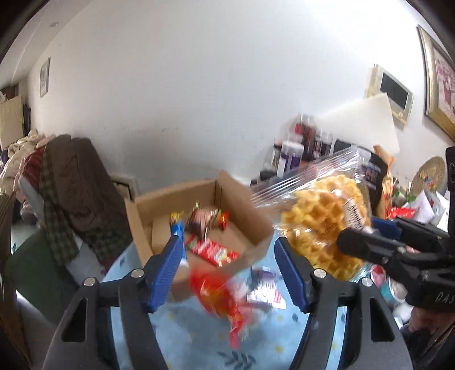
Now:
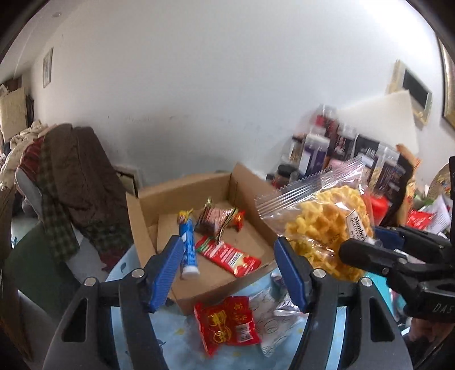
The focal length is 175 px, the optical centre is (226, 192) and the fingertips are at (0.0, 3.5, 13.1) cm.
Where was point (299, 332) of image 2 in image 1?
[278, 320]
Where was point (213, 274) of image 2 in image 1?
[200, 268]
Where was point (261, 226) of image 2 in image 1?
[242, 225]
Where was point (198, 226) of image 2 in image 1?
[187, 226]
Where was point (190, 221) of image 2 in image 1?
[181, 222]
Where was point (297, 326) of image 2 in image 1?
[275, 313]
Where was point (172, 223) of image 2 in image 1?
[165, 224]
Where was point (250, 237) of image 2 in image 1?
[233, 235]
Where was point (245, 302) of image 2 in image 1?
[226, 290]
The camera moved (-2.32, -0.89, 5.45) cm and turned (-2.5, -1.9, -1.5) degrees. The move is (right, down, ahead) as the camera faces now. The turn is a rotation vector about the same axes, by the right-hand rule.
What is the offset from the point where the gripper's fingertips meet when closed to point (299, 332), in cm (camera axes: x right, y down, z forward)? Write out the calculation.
Same point in image 1: (278, 320)
Lens distortion: too large to triangulate
Depth ≈ 20.3 cm
Right of the camera ≈ 12.1 cm
Down from the camera ≈ 23.3 cm
From the fingertips = (right, down, depth) − fingertips = (12.1, 23.3, 20.3) − (0.0, 3.5, 13.1) = (12.1, 19.8, 7.2) cm
Between the fingers? no
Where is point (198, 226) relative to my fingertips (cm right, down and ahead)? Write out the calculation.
Same point in image 1: (187, 226)
Lens distortion: small
With the camera's turn undone = (187, 226) rotated by (2.5, 1.9, 1.5) degrees = (193, 217)
Shift in y = 217 − 226 = -9 px, too small to triangulate
Depth ≈ 37.2 cm
Right of the camera ≈ -6.2 cm
Down from the camera ≈ 7.3 cm
From the fingertips = (right, down, depth) − fingertips = (-6.2, 7.3, 37.2) − (0.0, 3.5, 13.1) = (-6.2, 3.8, 24.1) cm
Between the fingers? no
